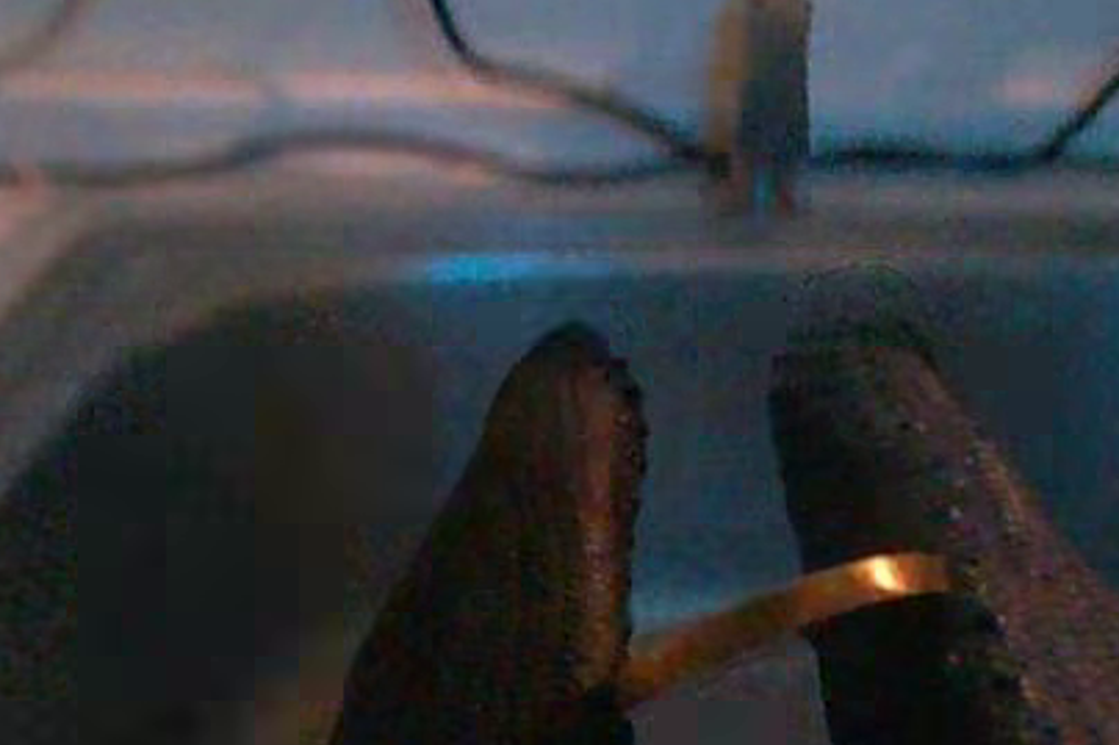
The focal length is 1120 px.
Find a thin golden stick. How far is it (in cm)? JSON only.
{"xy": [788, 610], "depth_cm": 6.8}
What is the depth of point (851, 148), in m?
0.507
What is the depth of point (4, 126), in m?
0.457
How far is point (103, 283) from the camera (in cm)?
37.7
